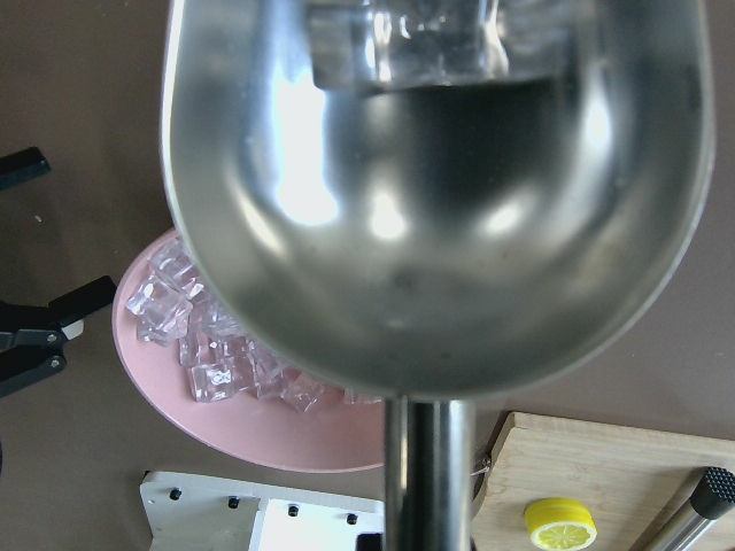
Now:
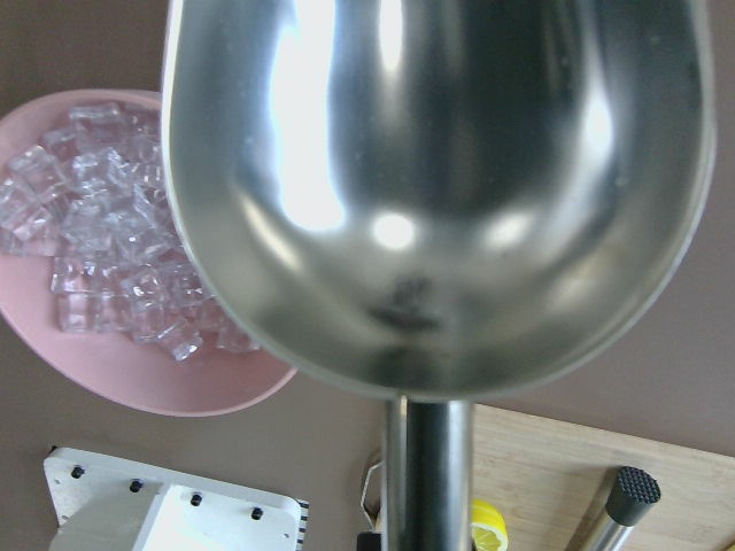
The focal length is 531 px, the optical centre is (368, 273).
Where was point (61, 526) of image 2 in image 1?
[155, 536]
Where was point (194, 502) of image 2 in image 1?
[291, 513]
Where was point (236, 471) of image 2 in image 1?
[328, 482]
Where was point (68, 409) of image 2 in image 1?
[162, 439]
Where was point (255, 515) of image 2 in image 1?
[350, 521]
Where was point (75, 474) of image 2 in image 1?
[173, 496]
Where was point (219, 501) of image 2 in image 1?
[315, 510]
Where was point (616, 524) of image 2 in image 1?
[699, 516]
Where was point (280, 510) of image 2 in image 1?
[374, 514]
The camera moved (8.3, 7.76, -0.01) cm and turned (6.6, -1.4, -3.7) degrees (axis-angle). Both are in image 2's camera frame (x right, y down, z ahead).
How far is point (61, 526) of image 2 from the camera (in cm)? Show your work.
Same point in image 1: (155, 536)
Lens distortion: small
With the camera's turn undone = (155, 536) rotated by (-6.6, 1.4, 3.7) degrees = (137, 599)
Disparity in x = 137 − 61 = 76 px
Pixels from centre = 137 − 368 = -231 px
Depth = (focal length × move right − pixels from centre × move ahead) ÷ disparity = (531 × 8.3 − (-231) × (-0.01)) ÷ 76 = (4407.3 − 2.31) ÷ 76 = 4404.99 ÷ 76 = 58.0 cm
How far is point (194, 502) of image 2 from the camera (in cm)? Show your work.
Same point in image 1: (291, 513)
Lens distortion: small
With the camera's turn undone = (291, 513) rotated by (-6.6, 1.4, 3.7) degrees = (282, 584)
Disparity in x = 282 − 194 = 88 px
Pixels from centre = 282 − 368 = -86 px
Depth = (focal length × move right − pixels from centre × move ahead) ÷ disparity = (531 × 8.3 − (-86) × (-0.01)) ÷ 88 = (4407.3 − 0.86) ÷ 88 = 4406.44 ÷ 88 = 50.1 cm
